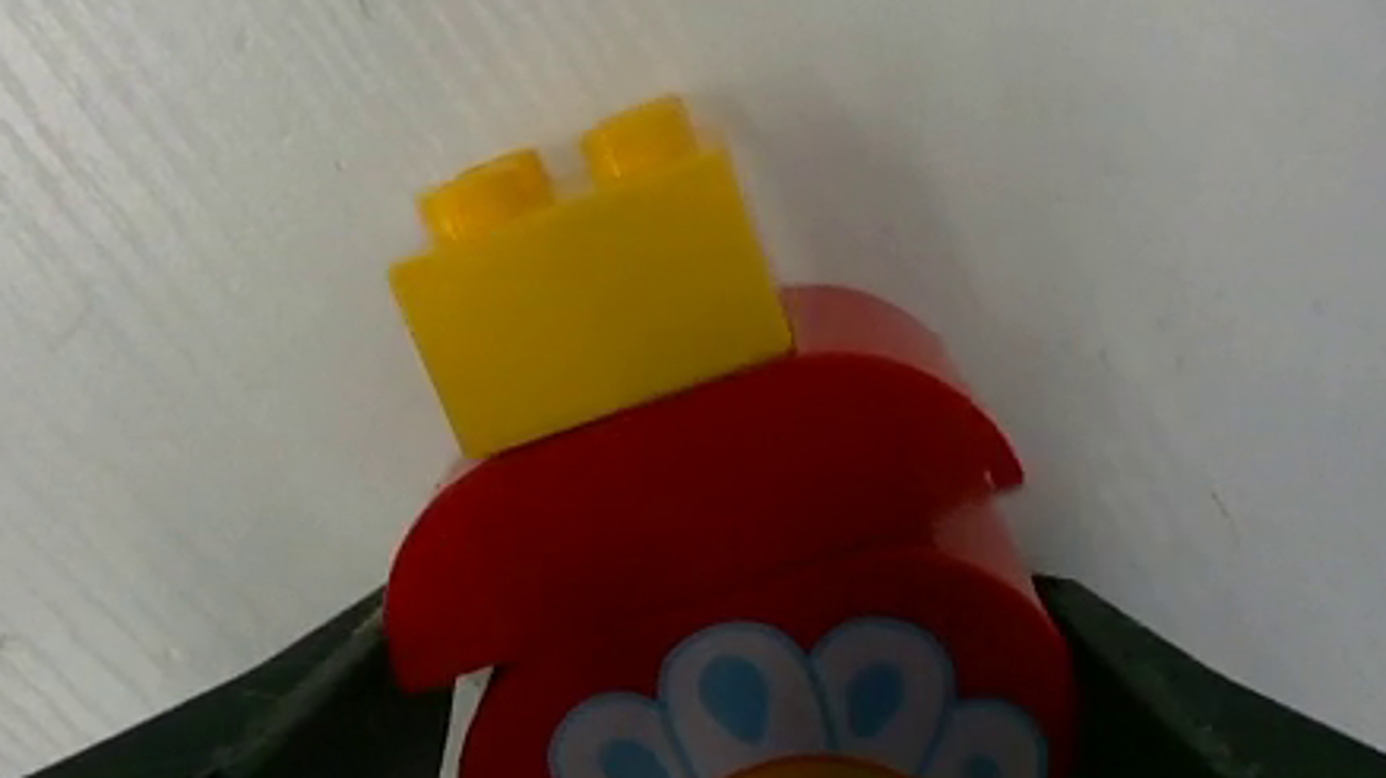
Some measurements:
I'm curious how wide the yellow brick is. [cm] Close to 3.1 centimetres.
